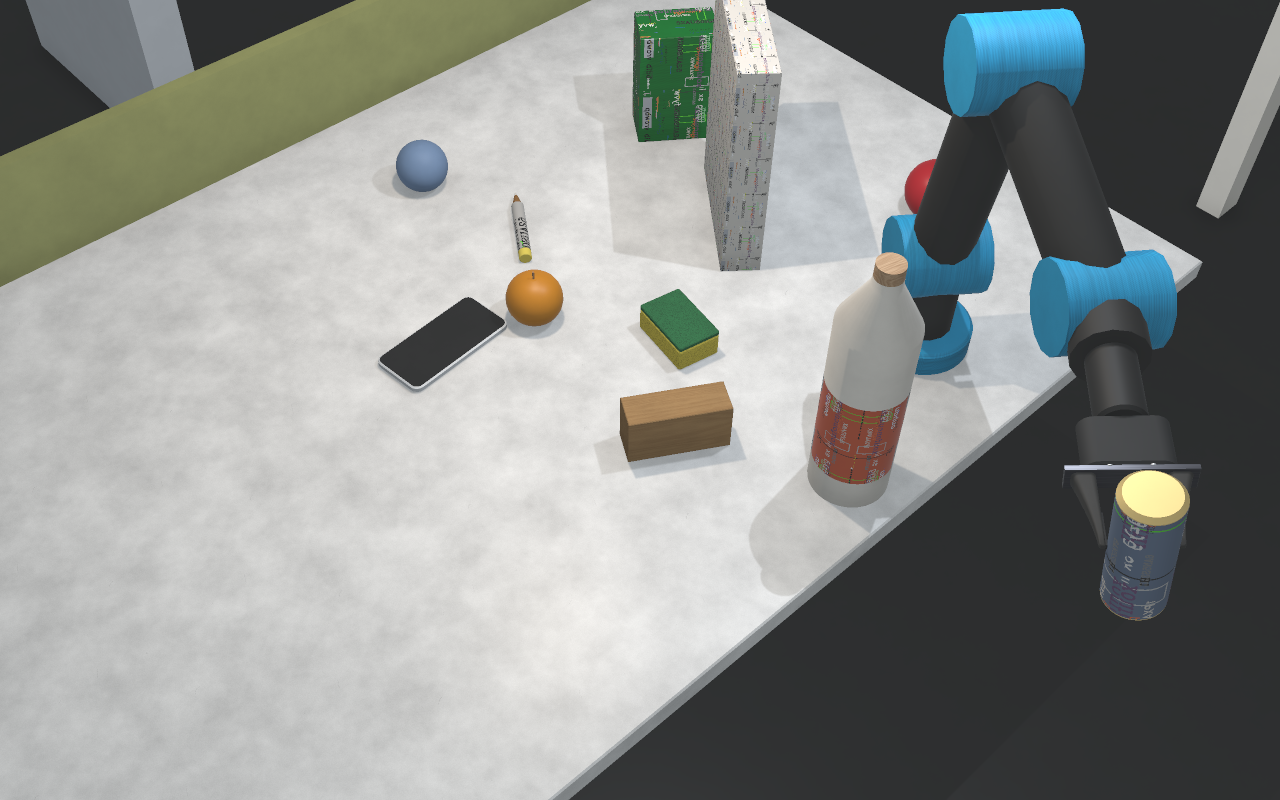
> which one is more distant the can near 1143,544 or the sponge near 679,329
sponge
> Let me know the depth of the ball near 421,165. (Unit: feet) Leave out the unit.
5.8
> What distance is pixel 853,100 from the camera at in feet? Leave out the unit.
6.5
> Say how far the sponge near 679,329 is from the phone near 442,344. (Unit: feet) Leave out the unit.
0.9
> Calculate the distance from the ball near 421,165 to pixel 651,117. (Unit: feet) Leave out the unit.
1.0
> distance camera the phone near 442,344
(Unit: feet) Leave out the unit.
5.3
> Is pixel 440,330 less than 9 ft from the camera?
Yes
